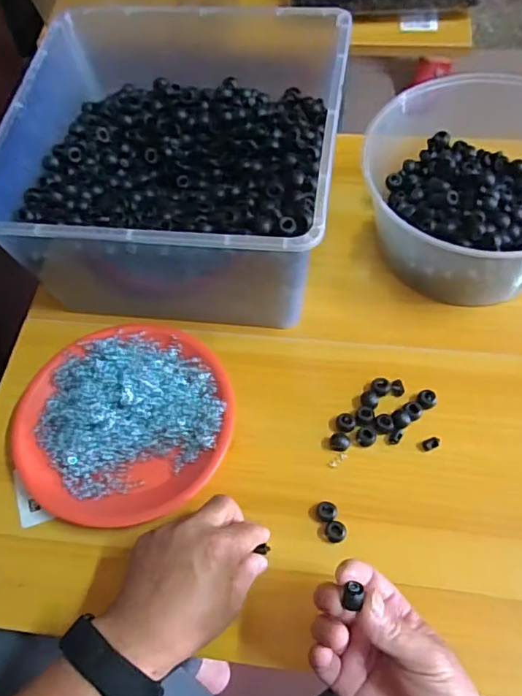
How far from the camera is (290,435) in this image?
0.496m

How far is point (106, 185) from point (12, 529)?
34.3cm

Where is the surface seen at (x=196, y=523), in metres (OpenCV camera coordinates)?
(-0.046, 0.127, 0.378)

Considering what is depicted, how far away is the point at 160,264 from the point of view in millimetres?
540

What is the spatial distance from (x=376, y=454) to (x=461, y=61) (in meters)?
1.298

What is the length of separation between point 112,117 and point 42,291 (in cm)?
19.6

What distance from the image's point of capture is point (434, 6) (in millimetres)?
768

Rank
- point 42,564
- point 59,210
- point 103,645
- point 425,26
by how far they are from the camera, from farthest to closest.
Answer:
point 425,26, point 59,210, point 42,564, point 103,645

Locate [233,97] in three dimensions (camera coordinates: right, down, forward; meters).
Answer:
(-0.027, -0.249, 0.607)

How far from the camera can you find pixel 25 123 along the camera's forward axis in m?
0.557

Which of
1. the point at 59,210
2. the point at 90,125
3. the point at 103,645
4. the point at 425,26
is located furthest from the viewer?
the point at 425,26

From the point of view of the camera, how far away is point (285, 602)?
1.373ft

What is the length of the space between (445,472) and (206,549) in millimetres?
232

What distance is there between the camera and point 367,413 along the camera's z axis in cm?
48.9

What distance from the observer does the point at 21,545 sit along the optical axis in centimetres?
46.6

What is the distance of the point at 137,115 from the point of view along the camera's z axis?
2.042 feet

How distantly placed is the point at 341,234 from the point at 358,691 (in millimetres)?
451

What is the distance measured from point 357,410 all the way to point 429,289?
14.5 centimetres

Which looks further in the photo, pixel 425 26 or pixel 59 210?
pixel 425 26

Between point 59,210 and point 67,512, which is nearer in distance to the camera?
point 67,512

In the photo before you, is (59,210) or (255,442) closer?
(255,442)

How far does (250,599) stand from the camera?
419mm

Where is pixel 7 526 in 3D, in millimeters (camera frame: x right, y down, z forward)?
(-225, 161, 475)
